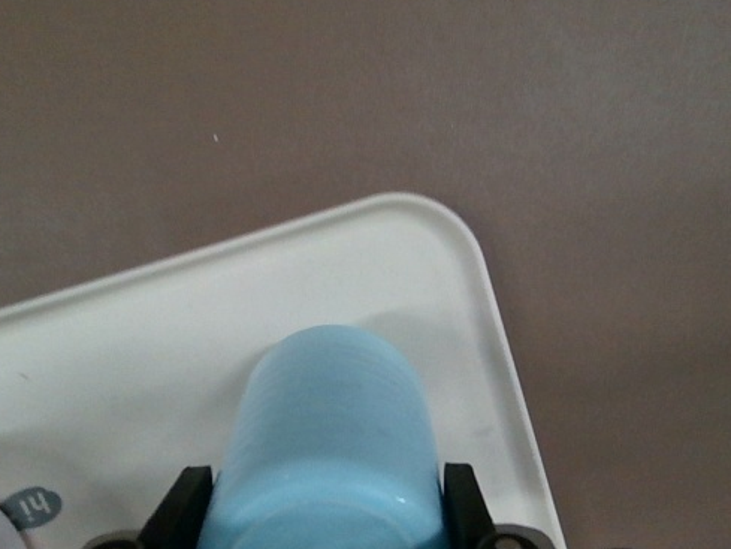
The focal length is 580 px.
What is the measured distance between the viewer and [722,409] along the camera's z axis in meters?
0.239

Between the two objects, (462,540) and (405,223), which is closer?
(462,540)

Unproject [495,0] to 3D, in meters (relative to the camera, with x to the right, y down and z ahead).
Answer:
(0.052, -0.108, 0.228)

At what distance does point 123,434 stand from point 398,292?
122mm

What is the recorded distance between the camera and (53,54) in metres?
0.222

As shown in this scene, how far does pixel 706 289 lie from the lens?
0.775 feet

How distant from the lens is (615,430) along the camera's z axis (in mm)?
237

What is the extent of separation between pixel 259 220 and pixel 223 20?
0.259 feet

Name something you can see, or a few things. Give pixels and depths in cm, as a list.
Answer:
- light blue cup (329, 506): 11.5 cm

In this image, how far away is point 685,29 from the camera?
231mm

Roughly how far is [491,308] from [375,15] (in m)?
0.124

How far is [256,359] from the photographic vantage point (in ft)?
0.752

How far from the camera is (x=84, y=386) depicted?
0.227m

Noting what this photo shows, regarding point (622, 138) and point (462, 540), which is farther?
point (622, 138)

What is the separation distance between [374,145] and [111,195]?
105mm

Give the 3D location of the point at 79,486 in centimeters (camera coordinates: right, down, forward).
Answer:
(-11.3, 8.4, 22.8)

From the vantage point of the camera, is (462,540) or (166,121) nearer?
(462,540)

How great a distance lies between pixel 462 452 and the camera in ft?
0.766
